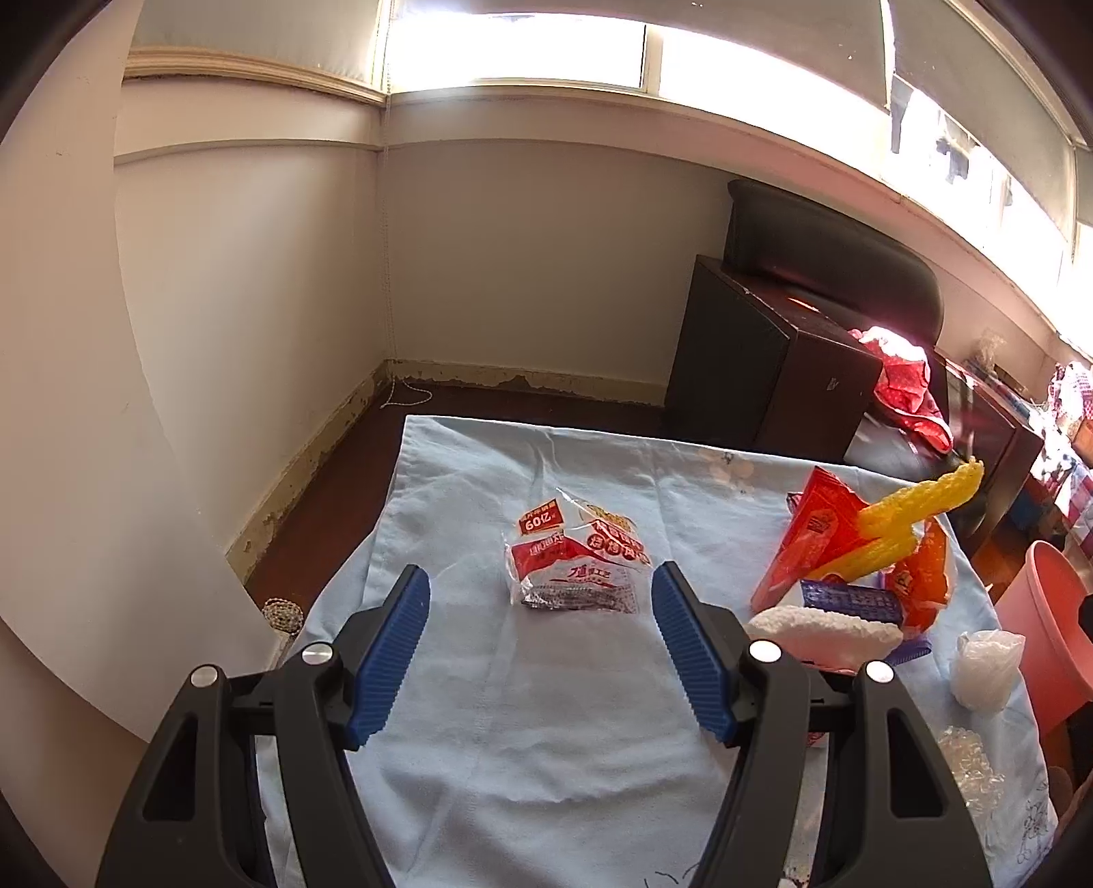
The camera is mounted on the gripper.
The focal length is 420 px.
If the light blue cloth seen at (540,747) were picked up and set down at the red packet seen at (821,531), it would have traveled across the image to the right.
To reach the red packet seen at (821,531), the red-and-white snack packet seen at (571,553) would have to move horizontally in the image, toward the right.
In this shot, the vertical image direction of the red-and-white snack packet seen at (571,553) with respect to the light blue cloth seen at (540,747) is up.
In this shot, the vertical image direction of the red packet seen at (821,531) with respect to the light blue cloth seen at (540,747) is up.
